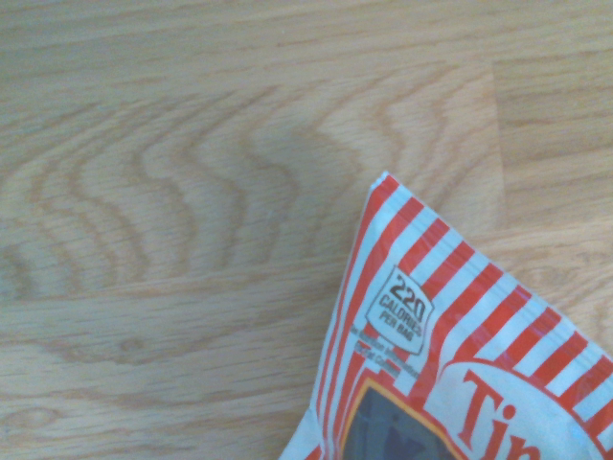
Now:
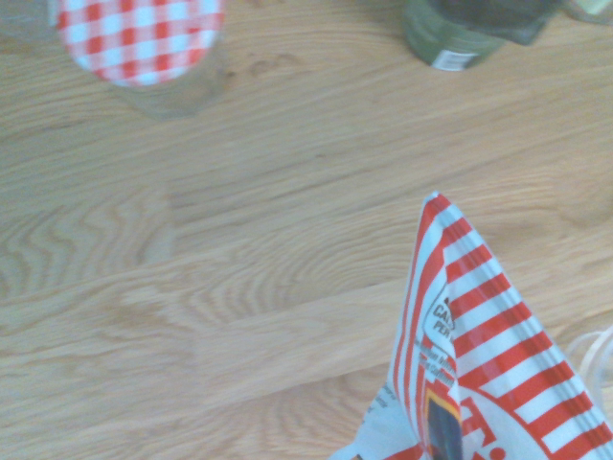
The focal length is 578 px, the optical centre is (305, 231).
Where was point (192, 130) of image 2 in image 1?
out of view
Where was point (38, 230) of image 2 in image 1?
[217, 135]
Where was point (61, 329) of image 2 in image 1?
[250, 358]
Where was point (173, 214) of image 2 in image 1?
[506, 136]
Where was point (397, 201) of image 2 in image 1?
out of view
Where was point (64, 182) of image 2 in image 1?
[283, 31]
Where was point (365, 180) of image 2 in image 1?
out of view
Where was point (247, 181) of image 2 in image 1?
out of view
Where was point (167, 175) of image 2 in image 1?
[503, 48]
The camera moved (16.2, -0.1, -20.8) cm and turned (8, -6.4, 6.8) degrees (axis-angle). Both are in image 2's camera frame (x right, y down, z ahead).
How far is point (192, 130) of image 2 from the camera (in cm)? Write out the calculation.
In image 1: out of view, so can't triangulate
Depth ≈ 38.3 cm
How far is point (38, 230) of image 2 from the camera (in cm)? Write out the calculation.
In image 1: (217, 135)
Lens distortion: small
Corrected for the turn = (217, 135) rotated by (-8, 6.4, -6.8) degrees = (277, 224)
Disparity in x = 277 - 38 = 239 px
Pixels from centre = 277 - 305 = -28 px
Depth = (focal length × move right - pixels from centre × move ahead) / disparity = (578 × 16.2 - (-28) × (-20.8)) / 239 = (9363.6 - 582.4) / 239 = 8781.2 / 239 = 36.7 cm
